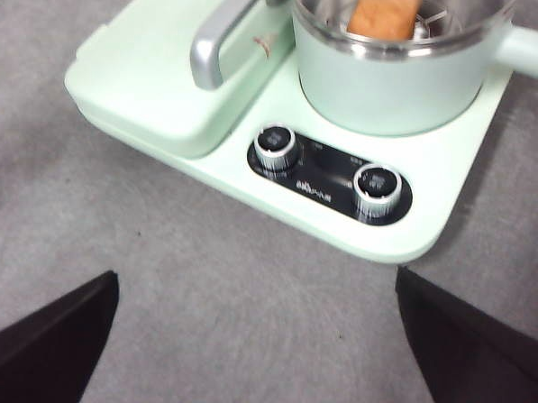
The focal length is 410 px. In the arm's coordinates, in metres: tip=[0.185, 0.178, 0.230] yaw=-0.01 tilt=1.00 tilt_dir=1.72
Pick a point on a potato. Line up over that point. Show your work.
Potato: at (385, 6)
Going straight down, the gripper lands at: (323, 391)
Offset right in the picture ≈ 0.076 m
Offset up in the picture ≈ 0.225 m
Picture right, in the arm's axes = (cos(yaw), sin(yaw)) = (cos(-0.01), sin(-0.01)) = (1.000, -0.010)
Picture up, in the arm's axes = (-sin(yaw), cos(yaw)) = (0.010, 1.000)
Move = offset right × picture right + offset up × picture up = 0.076 × (1.000, -0.010) + 0.225 × (0.010, 1.000) = (0.078, 0.224) m
Target = tip + move = (0.185, 0.178) + (0.078, 0.224) = (0.263, 0.402) m
Length of the move = √(0.078² + 0.224²) = 0.237 m
Lined up before moving (within 0.02 m)? 0.237 ≥ 0.02, so no
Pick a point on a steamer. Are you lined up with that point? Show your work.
Steamer: at (394, 82)
Going straight down, the gripper lands at: (323, 391)
Offset right in the picture ≈ 0.073 m
Offset up in the picture ≈ 0.168 m
Picture right, in the arm's axes = (cos(yaw), sin(yaw)) = (cos(-0.01), sin(-0.01)) = (1.000, -0.010)
Picture up, in the arm's axes = (-sin(yaw), cos(yaw)) = (0.010, 1.000)
Move = offset right × picture right + offset up × picture up = 0.073 × (1.000, -0.010) + 0.168 × (0.010, 1.000) = (0.075, 0.167) m
Target = tip + move = (0.185, 0.178) + (0.075, 0.167) = (0.260, 0.345) m
Length of the move = √(0.075² + 0.167²) = 0.183 m
Lined up (within 0.02 m)? 0.183 ≥ 0.02, so no
